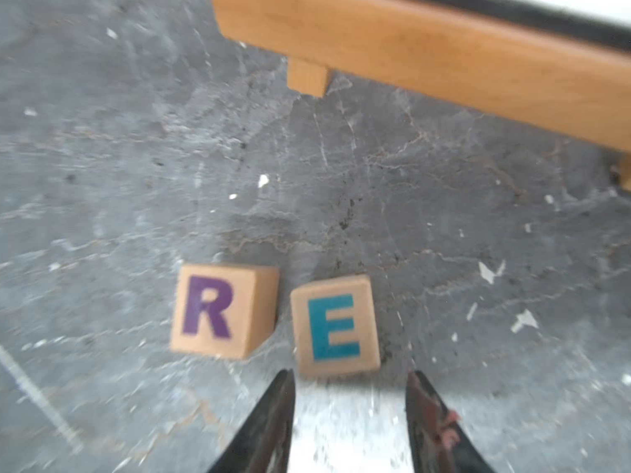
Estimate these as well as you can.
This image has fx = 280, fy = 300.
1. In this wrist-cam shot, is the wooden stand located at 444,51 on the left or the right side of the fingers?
Right.
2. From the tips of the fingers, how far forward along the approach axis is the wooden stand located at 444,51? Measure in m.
About 0.026 m.
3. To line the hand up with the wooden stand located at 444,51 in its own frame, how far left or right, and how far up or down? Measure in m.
Right 0.024 m, then up 0.093 m.
